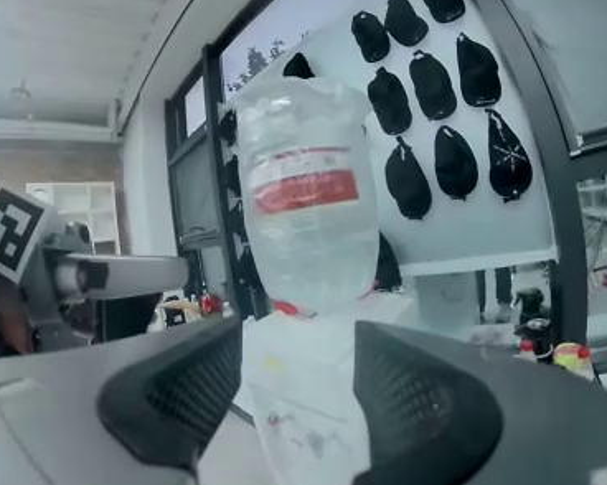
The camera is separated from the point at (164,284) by 6.9 inches.
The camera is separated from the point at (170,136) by 85.0 inches.
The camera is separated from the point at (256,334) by 19.0 inches.
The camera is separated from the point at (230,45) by 57.2 inches.
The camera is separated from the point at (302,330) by 17.6 inches.
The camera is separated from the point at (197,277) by 87.1 inches.
